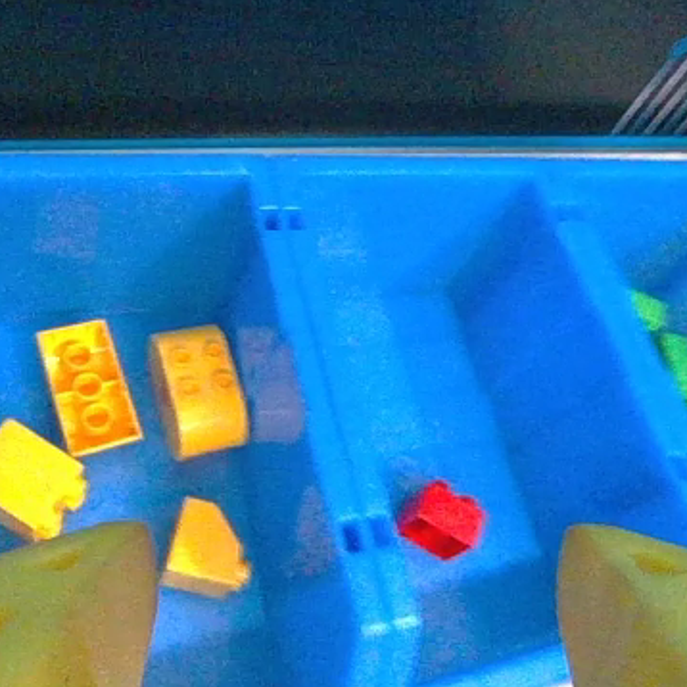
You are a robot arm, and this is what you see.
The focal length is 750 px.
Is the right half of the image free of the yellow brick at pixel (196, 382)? Yes.
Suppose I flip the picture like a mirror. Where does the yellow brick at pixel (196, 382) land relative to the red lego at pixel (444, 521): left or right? Right.
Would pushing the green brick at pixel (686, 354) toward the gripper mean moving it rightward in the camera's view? No.
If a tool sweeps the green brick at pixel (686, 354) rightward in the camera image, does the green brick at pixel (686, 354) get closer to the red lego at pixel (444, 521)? No.
